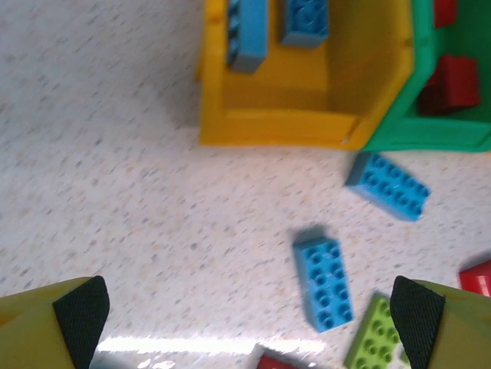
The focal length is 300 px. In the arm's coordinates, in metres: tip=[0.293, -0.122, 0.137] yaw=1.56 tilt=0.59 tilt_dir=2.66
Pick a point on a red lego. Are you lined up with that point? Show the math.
Red lego: at (450, 91)
Going straight down, the gripper lands at: (198, 240)
Offset right in the image ≈ 0.193 m
Offset up in the image ≈ 0.114 m
Image right, in the arm's axes = (cos(yaw), sin(yaw)) = (cos(1.56), sin(1.56)) = (0.011, 1.000)
Image up, in the arm's axes = (-sin(yaw), cos(yaw)) = (-1.000, 0.011)
Move = offset right × image right + offset up × image up = 0.193 × (0.011, 1.000) + 0.114 × (-1.000, 0.011) = (-0.112, 0.194) m
New position = tip + move = (0.293, -0.122) + (-0.112, 0.194) = (0.181, 0.072) m
Distance to move = √((-0.112)² + 0.194²) = 0.224 m
Lined up (within 0.02 m)? 0.224 ≥ 0.02, so no
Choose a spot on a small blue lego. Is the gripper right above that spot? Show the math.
Small blue lego: at (248, 14)
Going straight down, the gripper lands at: (198, 240)
Offset right in the image ≈ 0.025 m
Offset up in the image ≈ 0.149 m
Image right, in the arm's axes = (cos(yaw), sin(yaw)) = (cos(1.56), sin(1.56)) = (0.011, 1.000)
Image up, in the arm's axes = (-sin(yaw), cos(yaw)) = (-1.000, 0.011)
Move = offset right × image right + offset up × image up = 0.025 × (0.011, 1.000) + 0.149 × (-1.000, 0.011) = (-0.149, 0.027) m
New position = tip + move = (0.293, -0.122) + (-0.149, 0.027) = (0.144, -0.095) m
Distance to move = √((-0.149)² + 0.027²) = 0.151 m
Lined up (within 0.02 m)? 0.151 ≥ 0.02, so no
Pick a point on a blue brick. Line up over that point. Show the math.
Blue brick: at (379, 181)
Going straight down, the gripper lands at: (198, 240)
Offset right in the image ≈ 0.135 m
Offset up in the image ≈ 0.043 m
Image right, in the arm's axes = (cos(yaw), sin(yaw)) = (cos(1.56), sin(1.56)) = (0.011, 1.000)
Image up, in the arm's axes = (-sin(yaw), cos(yaw)) = (-1.000, 0.011)
Move = offset right × image right + offset up × image up = 0.135 × (0.011, 1.000) + 0.043 × (-1.000, 0.011) = (-0.042, 0.135) m
New position = tip + move = (0.293, -0.122) + (-0.042, 0.135) = (0.251, 0.013) m
Distance to move = √((-0.042)² + 0.135²) = 0.141 m
Lined up already (within 0.02 m)? 0.141 ≥ 0.02, so no
